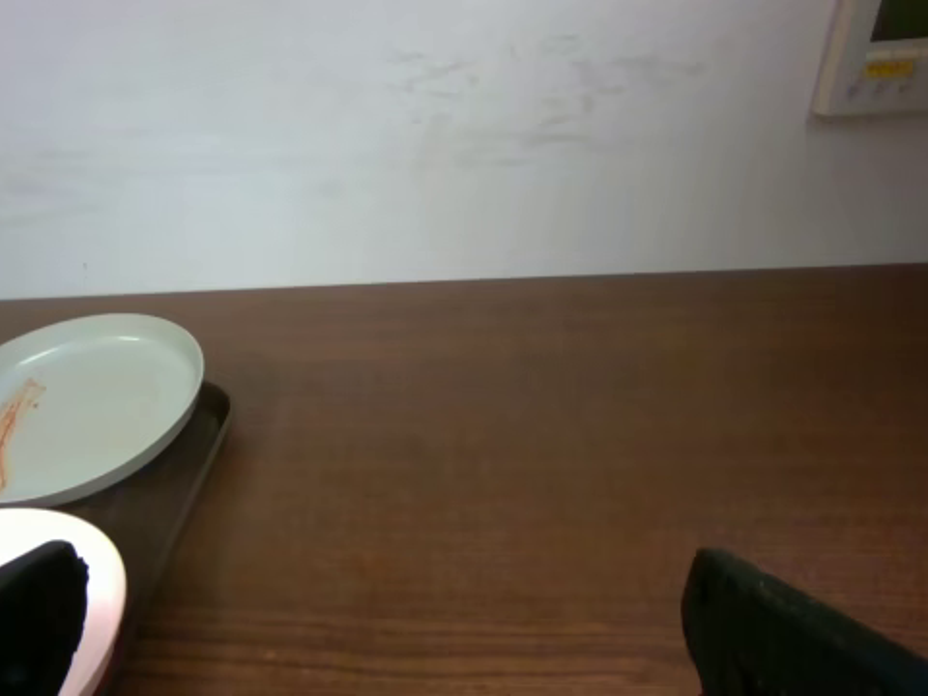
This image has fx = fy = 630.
Distance from the claw tips to the plate at (53, 416) is estimated at 16.1 inches.
